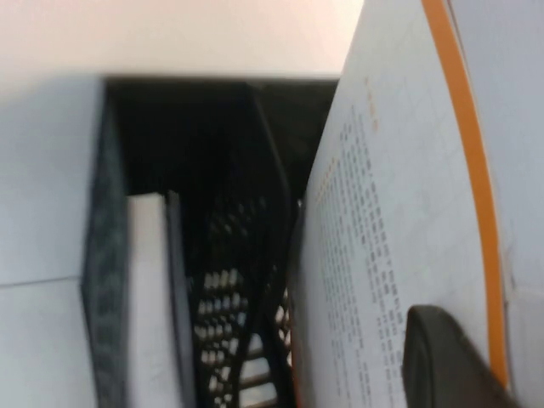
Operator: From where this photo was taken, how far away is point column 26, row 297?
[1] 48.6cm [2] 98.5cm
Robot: 1
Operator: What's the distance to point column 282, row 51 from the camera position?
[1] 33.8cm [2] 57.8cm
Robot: 1
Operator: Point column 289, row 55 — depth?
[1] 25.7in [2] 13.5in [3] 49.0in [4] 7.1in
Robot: 2
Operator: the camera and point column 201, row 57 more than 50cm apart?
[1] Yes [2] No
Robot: 2
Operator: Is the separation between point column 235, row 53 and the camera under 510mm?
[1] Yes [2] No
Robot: 1
